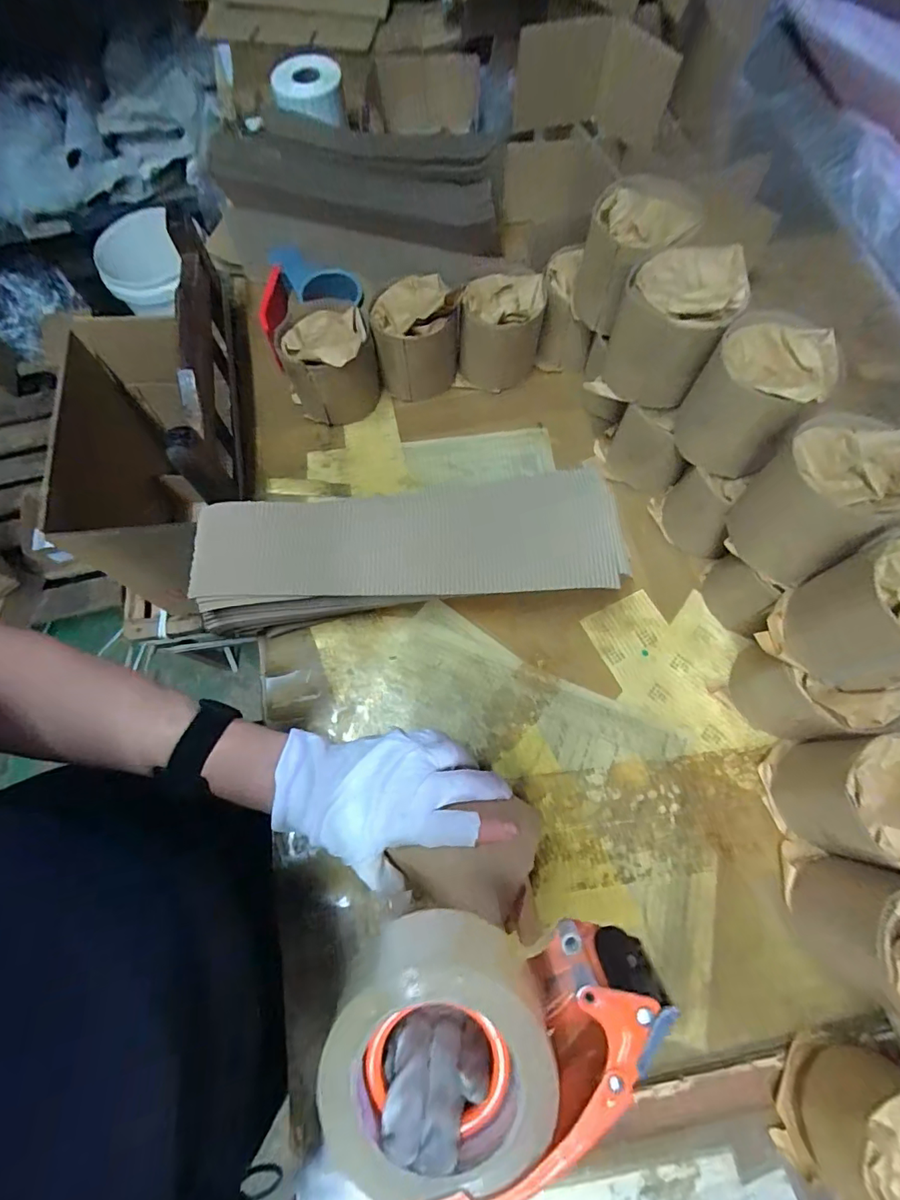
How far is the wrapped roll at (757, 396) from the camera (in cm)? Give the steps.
Edge pixels: (804, 320), (708, 474)
Real size ≈ 16.1 cm
Apparent size = √((804 − 708)² + (474 − 320)²) = 181 px
Focal length ≈ 480 px
Depth = focal length × real size ÷ apparent size = 480 × 16.1 ÷ 181 = 42.7 cm
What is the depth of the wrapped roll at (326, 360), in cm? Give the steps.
Edge pixels: (328, 300), (328, 426)
Real size ≈ 14.9 cm
Apparent size = 426 − 300 = 126 px
Depth = focal length × real size ÷ apparent size = 480 × 14.9 ÷ 126 = 56.8 cm
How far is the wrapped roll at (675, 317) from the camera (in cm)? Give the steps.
Edge pixels: (735, 244), (627, 404)
Real size ≈ 17.9 cm
Apparent size = √((735 − 627)² + (404 − 244)²) = 193 px
Depth = focal length × real size ÷ apparent size = 480 × 17.9 ÷ 193 = 44.5 cm
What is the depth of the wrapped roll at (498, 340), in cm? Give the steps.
Edge pixels: (501, 274), (501, 392)
Real size ≈ 14.2 cm
Apparent size = 392 − 274 = 118 px
Depth = focal length × real size ÷ apparent size = 480 × 14.2 ÷ 118 = 57.8 cm
